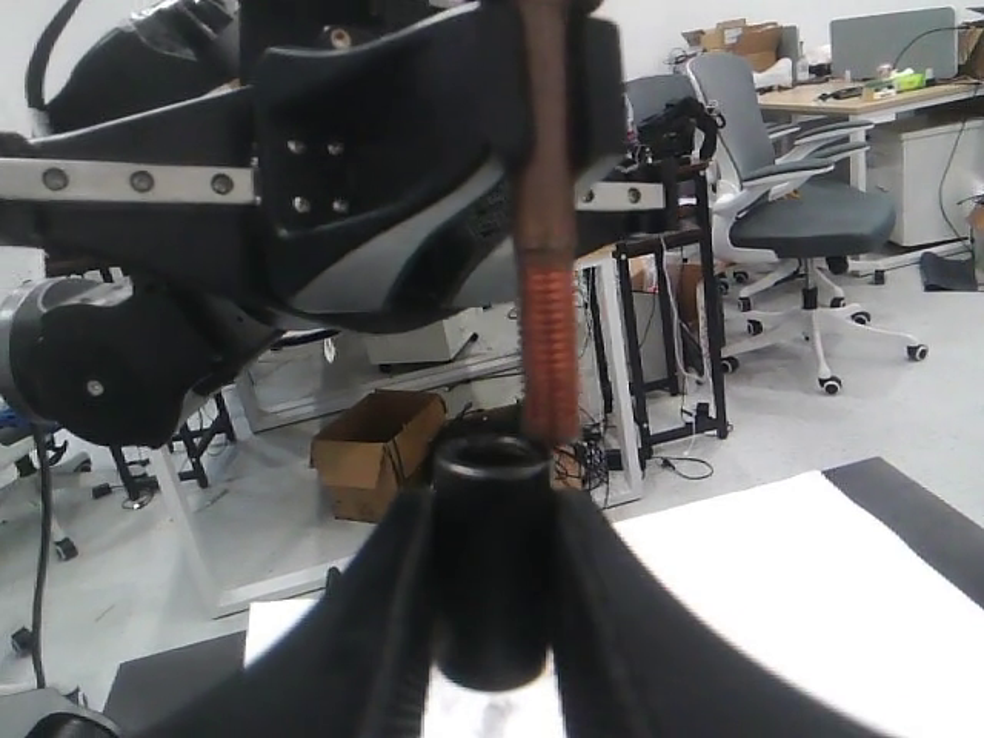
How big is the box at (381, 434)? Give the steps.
Actual size ≈ 41.5 cm
Opposite edges: (332, 500), (413, 392)
Size in pixels = √((413 - 332)² + (500 - 392)²) = 135 px
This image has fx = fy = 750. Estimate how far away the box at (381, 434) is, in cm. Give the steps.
Depth = focal length × actual size / size in pixels = 750 × 41.5 / 135 = 230.6 cm
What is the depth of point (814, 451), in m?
2.140
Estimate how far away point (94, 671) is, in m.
1.850
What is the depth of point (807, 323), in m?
2.709
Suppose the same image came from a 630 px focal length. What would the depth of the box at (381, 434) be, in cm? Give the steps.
Depth = focal length × actual size / size in pixels = 630 × 41.5 / 135 = 193.7 cm
